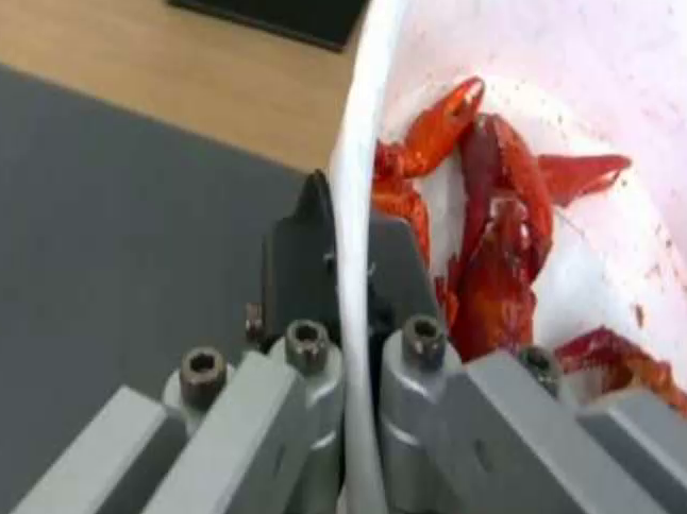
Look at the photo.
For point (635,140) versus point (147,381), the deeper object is point (147,381).
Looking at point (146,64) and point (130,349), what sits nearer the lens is point (130,349).
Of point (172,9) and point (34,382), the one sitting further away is point (172,9).
